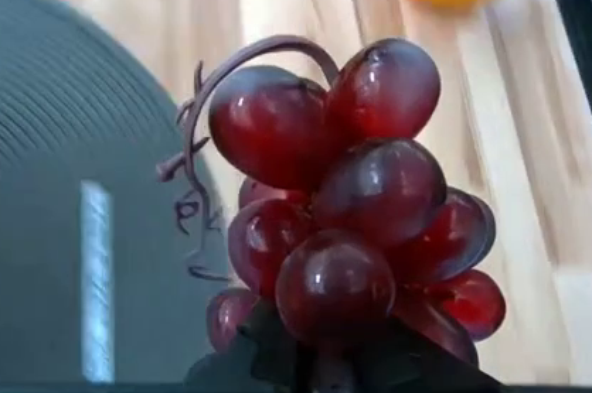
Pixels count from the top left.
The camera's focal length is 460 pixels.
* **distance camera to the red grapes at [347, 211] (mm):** 87
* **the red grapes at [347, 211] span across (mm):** 21
